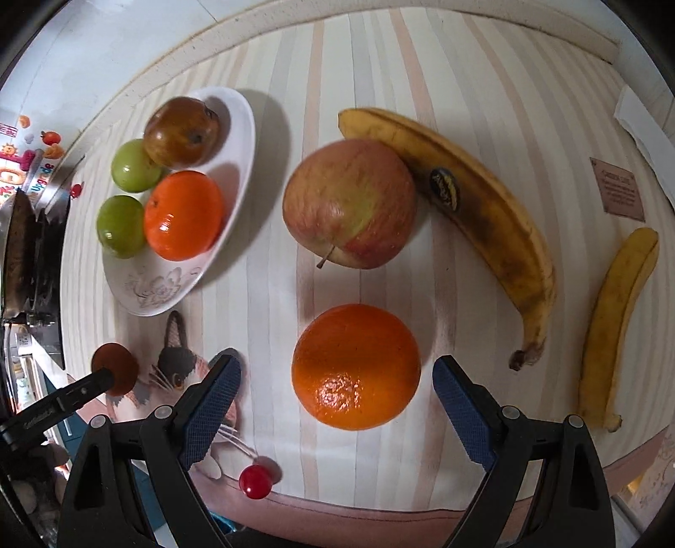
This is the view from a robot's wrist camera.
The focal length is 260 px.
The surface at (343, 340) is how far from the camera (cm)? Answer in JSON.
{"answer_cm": 11.0}
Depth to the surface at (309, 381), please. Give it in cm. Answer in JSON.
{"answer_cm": 11.3}
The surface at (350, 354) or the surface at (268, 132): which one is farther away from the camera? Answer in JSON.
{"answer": "surface at (268, 132)"}
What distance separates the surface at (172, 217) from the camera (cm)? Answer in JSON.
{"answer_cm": 12.9}
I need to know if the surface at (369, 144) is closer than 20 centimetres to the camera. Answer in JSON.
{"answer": true}
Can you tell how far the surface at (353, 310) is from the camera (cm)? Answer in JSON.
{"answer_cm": 12.0}
